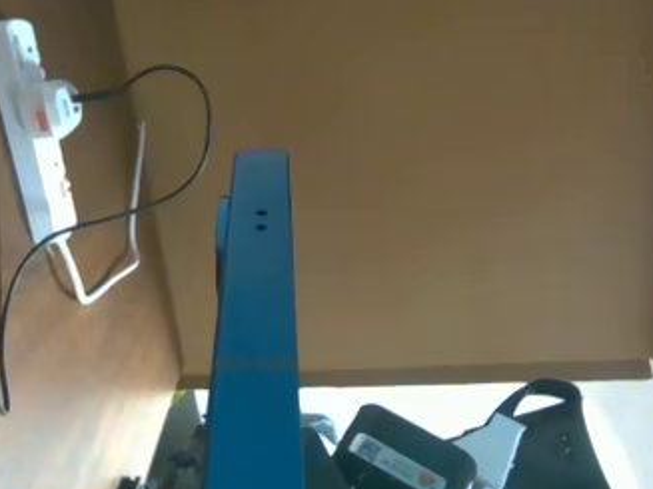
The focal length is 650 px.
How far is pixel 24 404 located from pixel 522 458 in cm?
43.7

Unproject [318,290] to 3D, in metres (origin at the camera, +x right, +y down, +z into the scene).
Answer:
(-0.015, 0.073, 1.038)

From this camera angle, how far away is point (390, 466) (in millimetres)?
206

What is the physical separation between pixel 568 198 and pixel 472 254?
15.8 centimetres

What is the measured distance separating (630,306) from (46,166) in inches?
34.12

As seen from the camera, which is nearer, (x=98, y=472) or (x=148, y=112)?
(x=98, y=472)

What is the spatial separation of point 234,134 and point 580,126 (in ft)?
1.612

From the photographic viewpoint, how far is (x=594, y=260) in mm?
1008

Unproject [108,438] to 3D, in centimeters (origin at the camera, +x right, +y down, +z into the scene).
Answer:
(-25.3, 22.5, 73.7)

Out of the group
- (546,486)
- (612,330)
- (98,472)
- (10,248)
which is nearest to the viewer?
(546,486)

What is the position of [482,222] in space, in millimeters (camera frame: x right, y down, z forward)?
(229, -33, 990)

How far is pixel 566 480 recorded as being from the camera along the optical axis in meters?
0.277

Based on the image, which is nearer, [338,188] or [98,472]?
[98,472]

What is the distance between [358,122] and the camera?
3.087 ft

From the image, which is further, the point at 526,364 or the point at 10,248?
the point at 526,364

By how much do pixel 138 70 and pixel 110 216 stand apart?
249mm

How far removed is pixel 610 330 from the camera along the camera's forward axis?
104.8 centimetres

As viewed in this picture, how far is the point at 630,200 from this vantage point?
0.976 meters

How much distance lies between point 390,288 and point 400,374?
0.152 meters

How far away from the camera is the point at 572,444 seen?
11.10 inches

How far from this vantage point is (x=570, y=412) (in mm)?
297

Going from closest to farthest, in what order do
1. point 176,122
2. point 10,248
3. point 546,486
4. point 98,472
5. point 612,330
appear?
1. point 546,486
2. point 10,248
3. point 98,472
4. point 176,122
5. point 612,330

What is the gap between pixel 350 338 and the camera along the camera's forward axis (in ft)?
3.508
